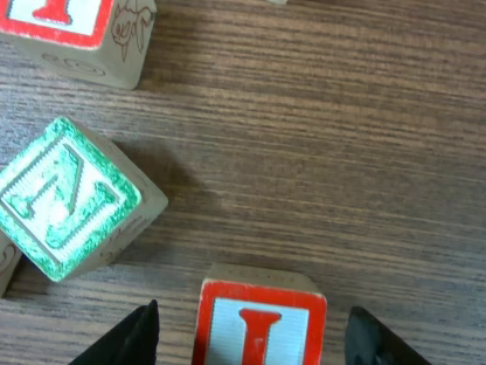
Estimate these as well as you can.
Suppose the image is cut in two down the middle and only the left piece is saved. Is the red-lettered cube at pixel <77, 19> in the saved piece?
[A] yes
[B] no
[A]

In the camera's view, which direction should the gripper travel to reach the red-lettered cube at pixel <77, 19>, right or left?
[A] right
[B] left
[B]

